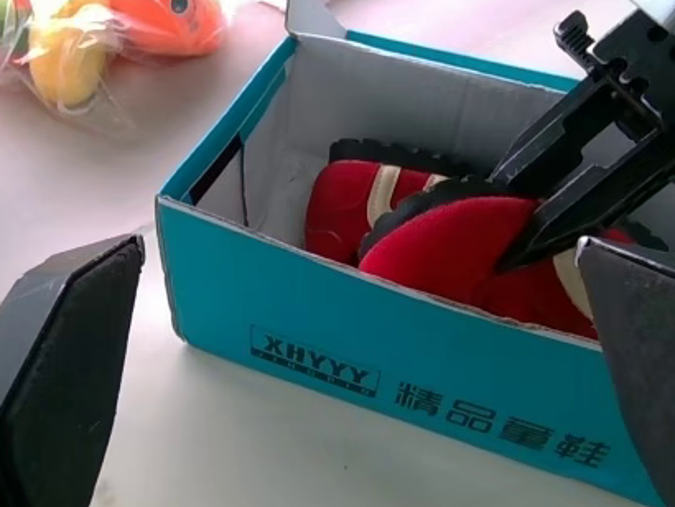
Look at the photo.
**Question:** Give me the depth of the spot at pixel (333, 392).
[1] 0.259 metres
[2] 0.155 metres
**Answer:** 1

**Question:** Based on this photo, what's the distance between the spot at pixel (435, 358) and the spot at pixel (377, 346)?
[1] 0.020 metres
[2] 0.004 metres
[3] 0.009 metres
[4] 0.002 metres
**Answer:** 1

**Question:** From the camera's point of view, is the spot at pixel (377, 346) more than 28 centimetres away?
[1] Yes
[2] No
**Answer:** 2

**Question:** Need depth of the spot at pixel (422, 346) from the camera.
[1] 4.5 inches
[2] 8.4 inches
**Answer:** 2

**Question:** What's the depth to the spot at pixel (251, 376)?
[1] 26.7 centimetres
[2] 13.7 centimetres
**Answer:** 1

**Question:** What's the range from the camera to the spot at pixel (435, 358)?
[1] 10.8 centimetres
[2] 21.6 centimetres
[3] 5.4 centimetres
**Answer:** 2

